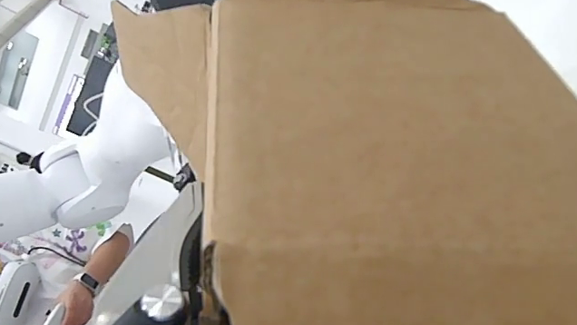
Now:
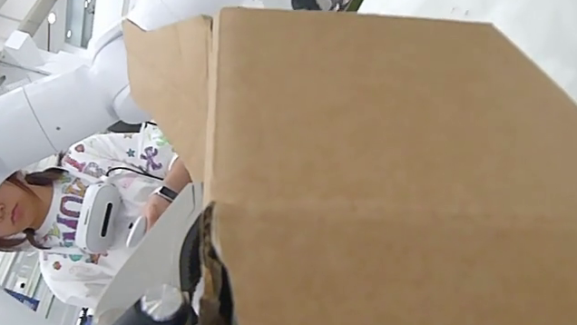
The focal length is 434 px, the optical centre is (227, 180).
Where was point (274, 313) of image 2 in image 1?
moved
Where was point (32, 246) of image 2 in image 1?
out of view
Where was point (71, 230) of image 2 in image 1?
out of view
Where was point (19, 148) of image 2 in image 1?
out of view
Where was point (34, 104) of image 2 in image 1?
out of view
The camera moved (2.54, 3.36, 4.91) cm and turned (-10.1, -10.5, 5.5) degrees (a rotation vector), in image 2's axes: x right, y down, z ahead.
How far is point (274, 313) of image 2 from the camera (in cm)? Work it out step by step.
Same point in image 1: it moved, so can't triangulate
Depth ≈ 6.0 cm
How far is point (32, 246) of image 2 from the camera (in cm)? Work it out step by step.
Same point in image 1: out of view, so can't triangulate
Depth ≈ 98.4 cm
